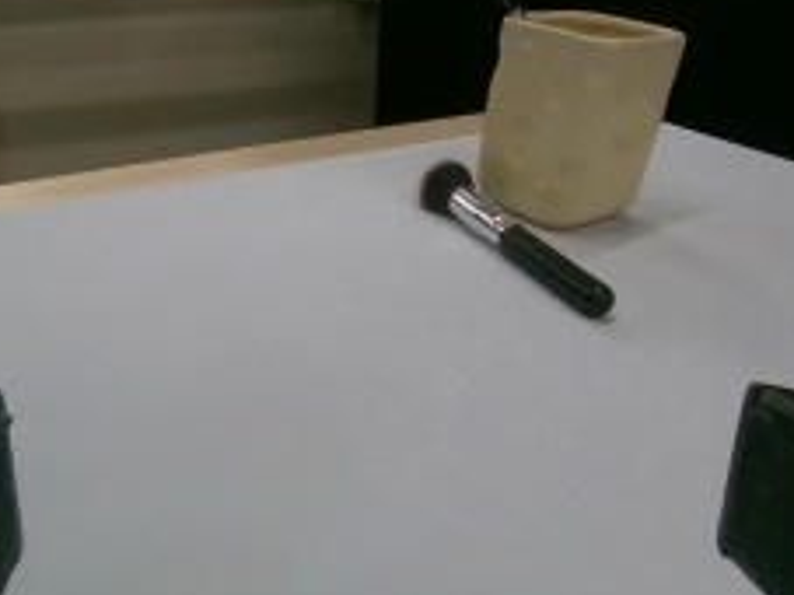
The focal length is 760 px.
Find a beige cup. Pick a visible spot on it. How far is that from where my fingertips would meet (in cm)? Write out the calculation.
Where the fingertips would meet: pixel (359, 418), depth ≈ 11.4 cm
Beige cup: pixel (585, 71), depth ≈ 40.2 cm
Forward = object depth - fingertip depth = 40.2 - 11.4 = 28.8 cm
Right of the fingertips ≈ 14.5 cm
Down from the fingertips ≈ -16.5 cm
Distance = sqrt(forward^2 + right^2 + down^2) = sqrt(28.8^2 + 14.5^2 + (-16.5)^2) = 36.2 cm
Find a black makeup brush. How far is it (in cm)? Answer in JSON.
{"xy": [449, 197], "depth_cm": 45.6}
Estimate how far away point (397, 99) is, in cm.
147.7
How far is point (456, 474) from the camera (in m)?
0.265
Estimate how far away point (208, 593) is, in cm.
21.6
